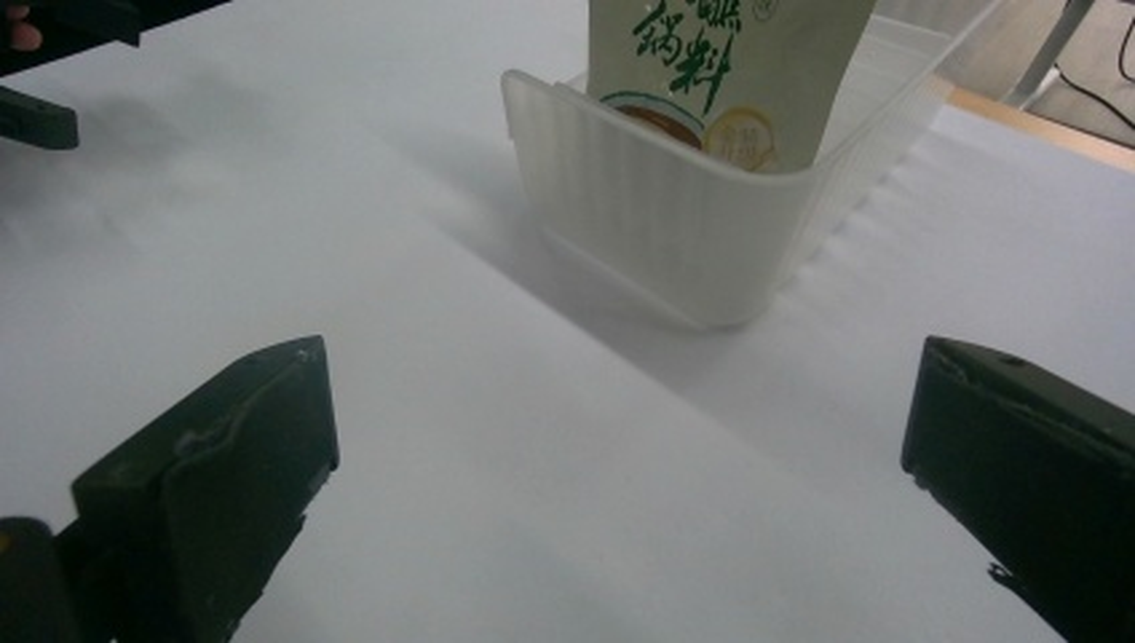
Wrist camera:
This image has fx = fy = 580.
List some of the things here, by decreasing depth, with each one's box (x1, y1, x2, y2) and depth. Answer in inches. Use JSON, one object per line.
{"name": "beige food packet", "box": [586, 0, 875, 171], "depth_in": 8.3}
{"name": "translucent plastic bin", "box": [503, 0, 998, 327], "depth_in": 8.2}

